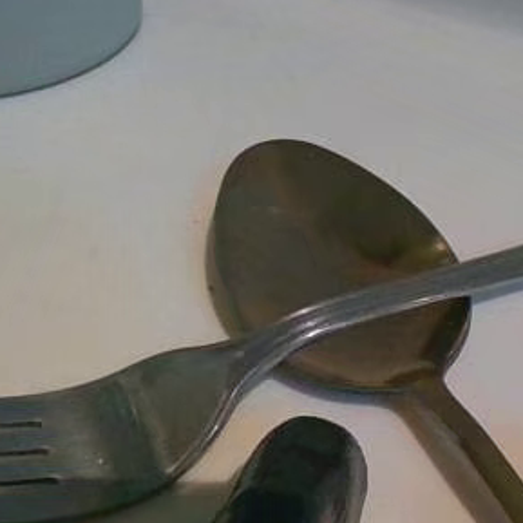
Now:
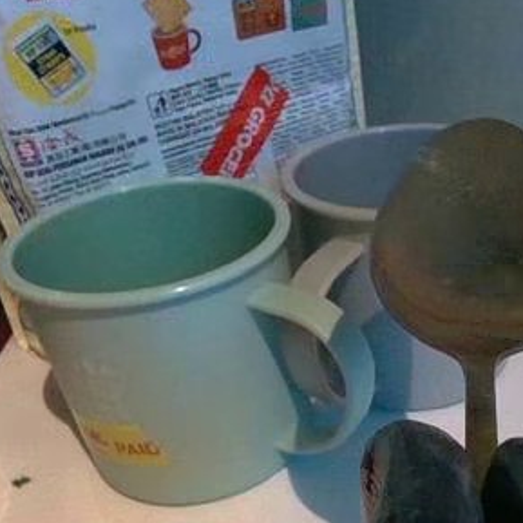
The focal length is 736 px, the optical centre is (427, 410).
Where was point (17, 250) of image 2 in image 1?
out of view
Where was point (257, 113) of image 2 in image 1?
out of view
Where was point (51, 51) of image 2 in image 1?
out of view
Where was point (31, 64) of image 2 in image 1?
out of view
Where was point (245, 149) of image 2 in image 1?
out of view
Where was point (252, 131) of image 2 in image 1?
out of view
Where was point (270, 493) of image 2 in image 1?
out of view
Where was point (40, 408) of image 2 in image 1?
out of view
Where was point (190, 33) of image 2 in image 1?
out of view
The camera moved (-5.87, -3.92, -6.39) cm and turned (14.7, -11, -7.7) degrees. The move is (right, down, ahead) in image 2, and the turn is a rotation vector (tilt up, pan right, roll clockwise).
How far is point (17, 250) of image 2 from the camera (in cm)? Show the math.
Match in image 1: out of view, so can't triangulate
Depth ≈ 21.0 cm
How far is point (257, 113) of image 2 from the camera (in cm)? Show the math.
Match in image 1: out of view, so can't triangulate
Depth ≈ 26.8 cm
